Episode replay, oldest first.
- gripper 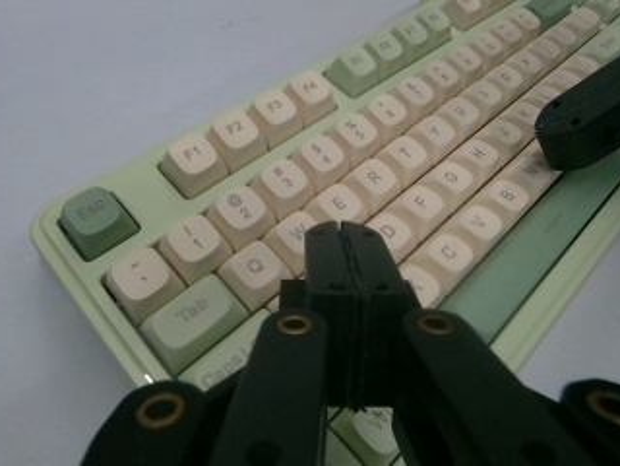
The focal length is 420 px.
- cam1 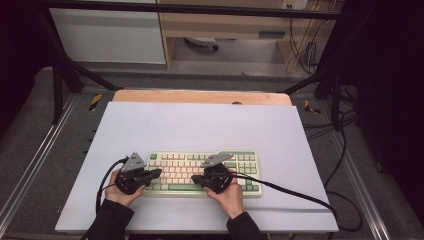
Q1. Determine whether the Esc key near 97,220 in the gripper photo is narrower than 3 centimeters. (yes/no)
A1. Yes.

